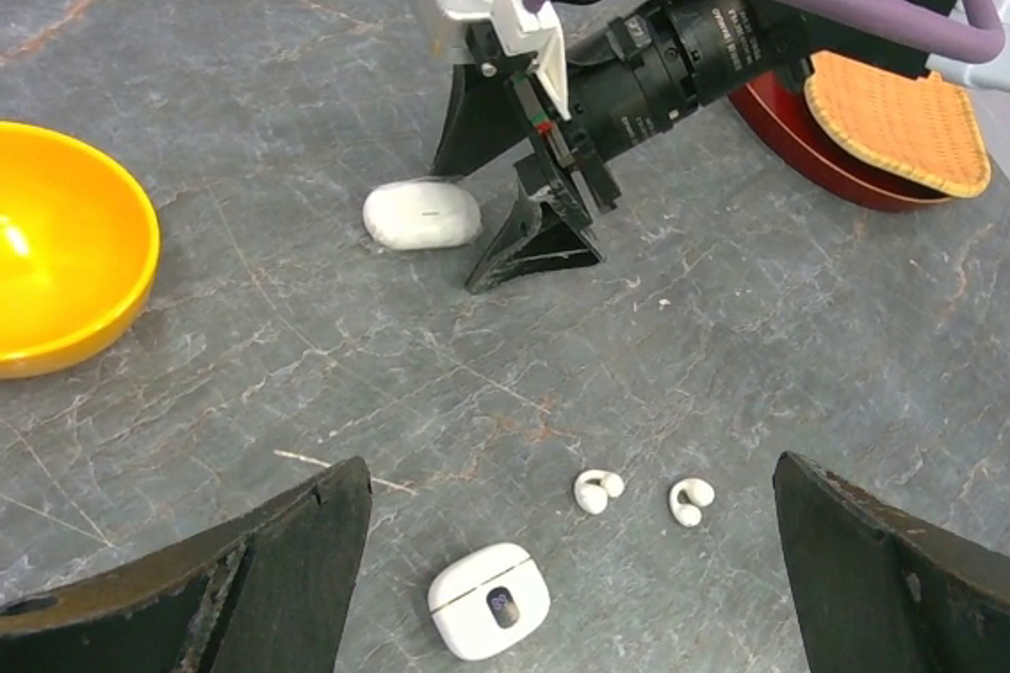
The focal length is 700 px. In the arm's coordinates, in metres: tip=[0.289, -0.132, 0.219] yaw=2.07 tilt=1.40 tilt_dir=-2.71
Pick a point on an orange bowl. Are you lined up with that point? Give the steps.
Orange bowl: pixel (77, 216)
Where the gripper would land, going straight down: (420, 631)
Gap right in the image ≈ -0.176 m
Gap up in the image ≈ 0.160 m
Image right, in the arm's axes = (cos(yaw), sin(yaw)) = (cos(2.07), sin(2.07)) = (-0.479, 0.878)
Image up, in the arm's axes = (-sin(yaw), cos(yaw)) = (-0.878, -0.479)
Move = gap right * image right + gap up * image up = -0.176 * (-0.479, 0.878) + 0.160 * (-0.878, -0.479) = (-0.056, -0.231) m
Target = tip + move = (0.289, -0.132) + (-0.056, -0.231) = (0.233, -0.363) m
Length of the move = sqrt((-0.056)^2 + (-0.231)^2) = 0.238 m
Lined up (within 0.02 m)? 0.238 >= 0.02, so no
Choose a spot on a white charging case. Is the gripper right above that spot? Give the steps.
White charging case: pixel (488, 599)
Where the gripper would land, going straight down: (420, 631)
Gap right in the image ≈ 0.026 m
Gap up in the image ≈ 0.012 m
Image right, in the arm's axes = (cos(yaw), sin(yaw)) = (cos(2.07), sin(2.07)) = (-0.479, 0.878)
Image up, in the arm's axes = (-sin(yaw), cos(yaw)) = (-0.878, -0.479)
Move = gap right * image right + gap up * image up = 0.026 * (-0.479, 0.878) + 0.012 * (-0.878, -0.479) = (-0.023, 0.017) m
Target = tip + move = (0.289, -0.132) + (-0.023, 0.017) = (0.266, -0.115) m
Length of the move = sqrt((-0.023)^2 + 0.017^2) = 0.029 m
Lined up (within 0.02 m)? 0.029 >= 0.02, so no
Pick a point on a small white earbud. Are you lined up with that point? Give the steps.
Small white earbud: pixel (595, 486)
Where the gripper would land, going straight down: (420, 631)
Gap right in the image ≈ 0.083 m
Gap up in the image ≈ 0.077 m
Image right, in the arm's axes = (cos(yaw), sin(yaw)) = (cos(2.07), sin(2.07)) = (-0.479, 0.878)
Image up, in the arm's axes = (-sin(yaw), cos(yaw)) = (-0.878, -0.479)
Move = gap right * image right + gap up * image up = 0.083 * (-0.479, 0.878) + 0.077 * (-0.878, -0.479) = (-0.107, 0.036) m
Target = tip + move = (0.289, -0.132) + (-0.107, 0.036) = (0.182, -0.096) m
Length of the move = sqrt((-0.107)^2 + 0.036^2) = 0.113 m
Lined up (within 0.02 m)? 0.113 >= 0.02, so no
